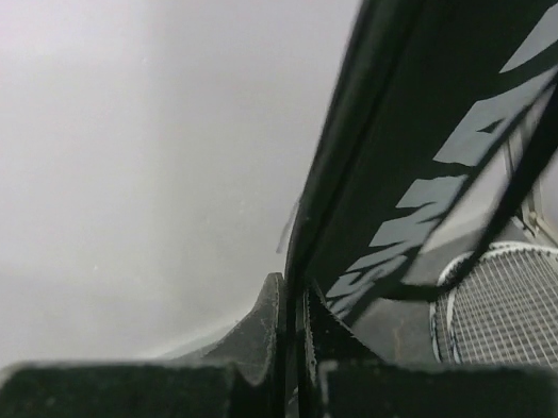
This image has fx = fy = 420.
Which is nearer to us in this shot, the spot at [466, 212] or the spot at [21, 17]?
(A) the spot at [466, 212]
(B) the spot at [21, 17]
Answer:
B
how far away is the spot at [21, 17] from the spot at [18, 82]
(A) 123 millimetres
(B) 65 millimetres
Answer:
B
Please tell me the depth of the spot at [291, 134] as seen from the camera.
(A) 241 millimetres
(B) 1061 millimetres
(C) 506 millimetres
Answer:
C
Is the spot at [169, 80] further away from the camera than the spot at [210, 335]?
(A) Yes
(B) No
Answer:
B
Which one is deeper in the image, the spot at [18, 82] or the spot at [306, 290]?
(A) the spot at [18, 82]
(B) the spot at [306, 290]
Answer:
A
The spot at [291, 134] from the spot at [169, 80], distance?
(A) 149 millimetres
(B) 73 millimetres
(C) 36 millimetres
(D) 303 millimetres
Answer:
A
What distance is there between the spot at [306, 290] and the spot at [210, 335]?
(A) 603 millimetres
(B) 335 millimetres
(C) 1087 millimetres
Answer:
A
